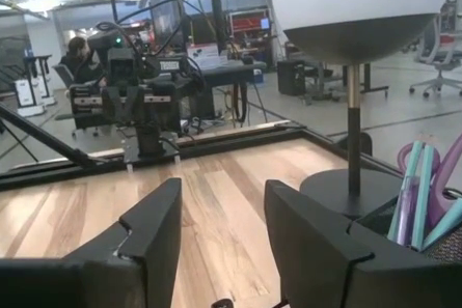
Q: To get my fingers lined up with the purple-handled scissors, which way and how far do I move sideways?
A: 20.5 centimetres right
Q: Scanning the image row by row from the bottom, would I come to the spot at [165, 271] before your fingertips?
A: Yes
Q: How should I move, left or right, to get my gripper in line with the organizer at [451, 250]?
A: Right
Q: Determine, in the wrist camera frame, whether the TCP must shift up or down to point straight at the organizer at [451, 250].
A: Down
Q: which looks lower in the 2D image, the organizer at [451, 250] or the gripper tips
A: The organizer at [451, 250]
